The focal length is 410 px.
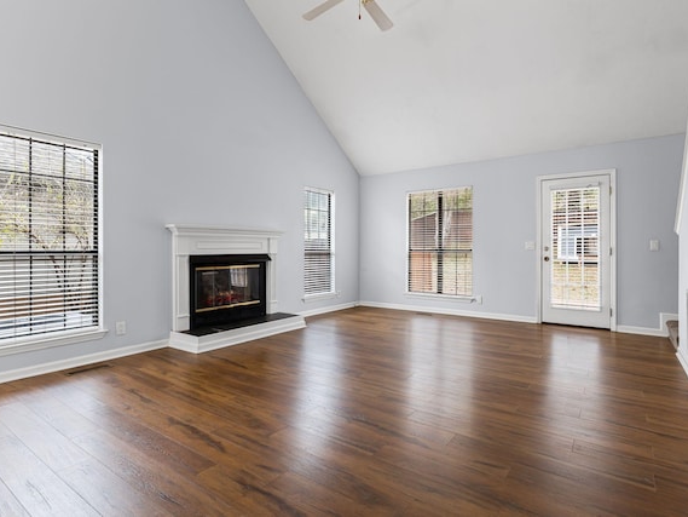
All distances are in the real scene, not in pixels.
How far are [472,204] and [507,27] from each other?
2712 millimetres

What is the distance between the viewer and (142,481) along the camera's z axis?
6.53 feet

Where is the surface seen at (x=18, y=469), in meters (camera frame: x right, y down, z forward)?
(-1.64, 1.06, 2.12)

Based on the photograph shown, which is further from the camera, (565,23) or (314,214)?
(314,214)

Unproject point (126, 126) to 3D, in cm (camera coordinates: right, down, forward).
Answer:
(-224, -136, 432)

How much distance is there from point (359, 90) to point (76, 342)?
4.80m

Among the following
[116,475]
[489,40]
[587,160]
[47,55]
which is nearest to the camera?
[116,475]

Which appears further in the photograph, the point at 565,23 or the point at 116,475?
the point at 565,23

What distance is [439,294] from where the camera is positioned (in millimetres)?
7050

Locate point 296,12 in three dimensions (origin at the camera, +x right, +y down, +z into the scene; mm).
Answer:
(-609, -3196, 5400)

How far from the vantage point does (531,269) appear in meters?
6.03

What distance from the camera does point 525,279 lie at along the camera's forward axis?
6.09m

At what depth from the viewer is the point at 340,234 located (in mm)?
7461

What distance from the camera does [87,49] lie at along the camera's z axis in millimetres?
4003

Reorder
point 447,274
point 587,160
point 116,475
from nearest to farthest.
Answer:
point 116,475 → point 587,160 → point 447,274

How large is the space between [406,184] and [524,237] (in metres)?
2.26

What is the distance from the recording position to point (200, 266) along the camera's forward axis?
4995 millimetres

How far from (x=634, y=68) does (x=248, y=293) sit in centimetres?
534

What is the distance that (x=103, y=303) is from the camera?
420 centimetres

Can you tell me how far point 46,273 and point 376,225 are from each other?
5.17 meters

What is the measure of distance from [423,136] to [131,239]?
4413 mm

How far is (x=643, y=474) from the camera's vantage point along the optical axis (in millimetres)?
1990
